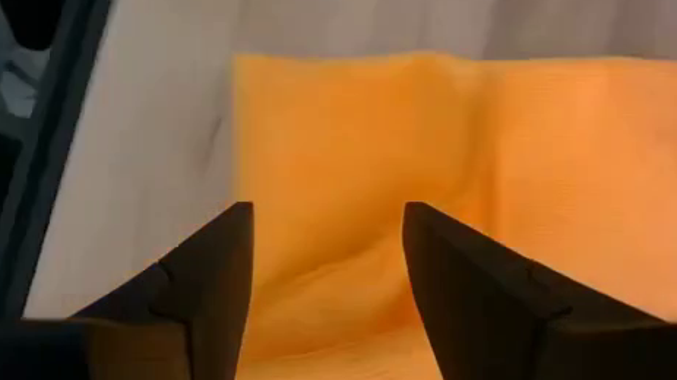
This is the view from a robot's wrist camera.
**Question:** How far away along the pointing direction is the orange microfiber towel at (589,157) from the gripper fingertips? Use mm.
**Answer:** Approximately 70 mm

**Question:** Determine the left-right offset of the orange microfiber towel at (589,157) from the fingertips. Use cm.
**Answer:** Right: 10.3 cm

